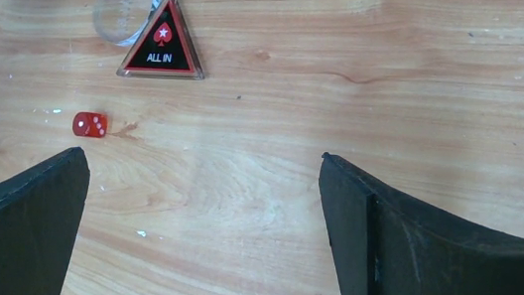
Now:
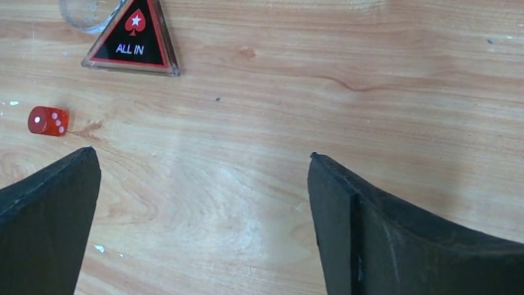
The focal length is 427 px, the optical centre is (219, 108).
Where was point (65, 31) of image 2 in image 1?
[100, 45]
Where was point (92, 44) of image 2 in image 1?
[125, 55]
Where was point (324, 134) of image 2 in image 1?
[333, 122]
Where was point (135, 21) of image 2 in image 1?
[162, 33]
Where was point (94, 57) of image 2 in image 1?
[127, 66]
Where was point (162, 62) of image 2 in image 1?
[188, 67]
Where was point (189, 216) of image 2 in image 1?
[219, 199]
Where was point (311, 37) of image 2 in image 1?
[317, 39]
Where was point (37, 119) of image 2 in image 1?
[80, 124]
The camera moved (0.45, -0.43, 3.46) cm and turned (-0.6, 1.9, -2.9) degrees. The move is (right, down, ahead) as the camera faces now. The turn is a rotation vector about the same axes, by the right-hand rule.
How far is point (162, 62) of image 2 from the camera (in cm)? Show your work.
Same point in image 1: (188, 67)
Lens distortion: small
Corrected for the turn = (188, 67) rotated by (0.6, -1.9, 2.9) degrees = (176, 60)
Disparity in x = 176 − 162 = 14 px
Pixels from centre = 176 − 219 = -43 px
Depth = (focal length × move right − pixels from centre × move ahead) / disparity = (427 × 0.45 − (-43) × 3.46) / 14 = (192.15 − (-148.78)) / 14 = 340.93 / 14 = 24.4 cm
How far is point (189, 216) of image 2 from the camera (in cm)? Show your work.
Same point in image 1: (219, 199)
Lens distortion: small
Corrected for the turn = (219, 199) rotated by (0.6, -1.9, 2.9) degrees = (200, 194)
Disparity in y = 194 − 216 = -22 px
Pixels from centre = 194 − 108 = 86 px
Depth = (focal length × move down − pixels from centre × move ahead) / disparity = (427 × (-0.43) − 86 × 3.46) / (-22) = (-183.61 − 297.56) / (-22) = -481.17 / (-22) = 21.9 cm
